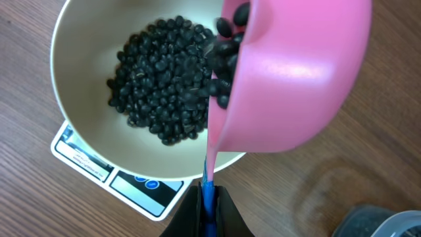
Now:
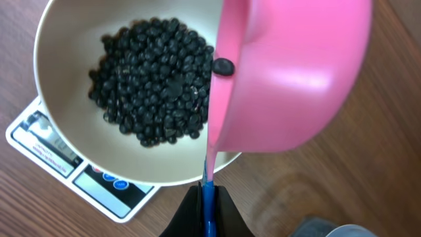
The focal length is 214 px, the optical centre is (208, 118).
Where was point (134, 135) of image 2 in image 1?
[155, 135]
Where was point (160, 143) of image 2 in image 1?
[181, 139]
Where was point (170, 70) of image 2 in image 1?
[180, 67]
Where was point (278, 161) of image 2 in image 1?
[313, 146]
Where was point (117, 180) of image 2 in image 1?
[148, 180]
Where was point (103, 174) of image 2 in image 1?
[134, 176]
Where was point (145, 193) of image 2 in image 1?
[175, 191]
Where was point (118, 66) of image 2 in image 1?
[132, 71]
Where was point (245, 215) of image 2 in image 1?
[283, 207]
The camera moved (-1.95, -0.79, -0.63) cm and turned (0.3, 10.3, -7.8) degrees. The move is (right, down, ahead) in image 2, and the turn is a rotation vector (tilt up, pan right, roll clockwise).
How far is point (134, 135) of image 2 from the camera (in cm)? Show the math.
Same point in image 1: (155, 135)
Lens distortion: small
Without the rotation = (155, 135) rotated by (-0.3, -10.3, 7.8) degrees = (110, 127)
Disparity in x = 110 - 134 = -24 px
Pixels from centre = 110 - 208 = -98 px
Depth = (focal length * move right - pixels from centre * move ahead) / disparity = (214 * (-1.95) - (-98) * (-0.63)) / (-24) = (-417.3 - 61.74) / (-24) = -479.04 / (-24) = 20.0 cm
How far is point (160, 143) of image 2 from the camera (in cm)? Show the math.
Same point in image 1: (181, 139)
Lens distortion: small
Without the rotation = (181, 139) rotated by (-0.3, -10.3, 7.8) degrees = (138, 134)
Disparity in x = 138 - 160 = -22 px
Pixels from centre = 138 - 208 = -70 px
Depth = (focal length * move right - pixels from centre * move ahead) / disparity = (214 * (-1.95) - (-70) * (-0.63)) / (-22) = (-417.3 - 44.1) / (-22) = -461.4 / (-22) = 21.0 cm
